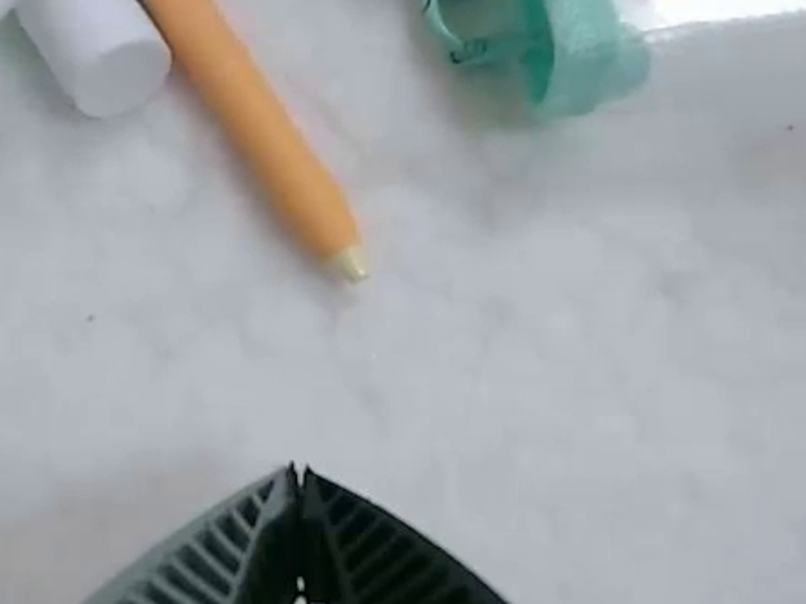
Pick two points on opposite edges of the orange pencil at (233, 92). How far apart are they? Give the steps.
Actual span ≈ 1.2 cm
Opposite edges: (208, 109), (261, 74)
Apparent span = √((261 − 208)² + (109 − 74)²) = 64 px
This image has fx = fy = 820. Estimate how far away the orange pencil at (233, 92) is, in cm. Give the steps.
Depth = focal length × actual span / apparent span = 820 × 1.2 / 64 = 15.4 cm
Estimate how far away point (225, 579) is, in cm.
10.2
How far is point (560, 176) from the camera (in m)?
0.157
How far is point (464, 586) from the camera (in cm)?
10.0
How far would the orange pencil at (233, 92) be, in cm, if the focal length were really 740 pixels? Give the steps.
Depth = focal length × actual span / apparent span = 740 × 1.2 / 64 = 13.9 cm
